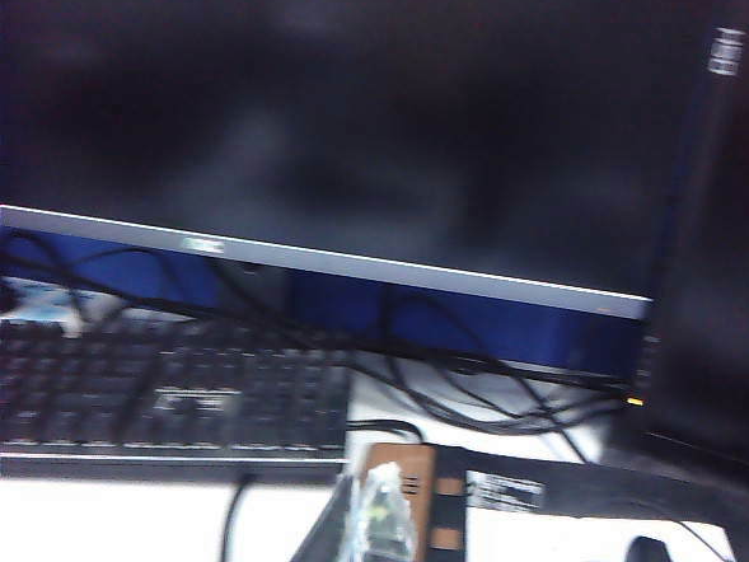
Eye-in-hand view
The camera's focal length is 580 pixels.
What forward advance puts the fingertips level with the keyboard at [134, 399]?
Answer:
The keyboard is 22.2 centimeters ahead.
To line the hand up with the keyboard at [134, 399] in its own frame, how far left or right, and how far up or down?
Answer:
It's 18.8 centimeters to the left and 21.2 centimeters down.
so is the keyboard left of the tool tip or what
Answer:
yes
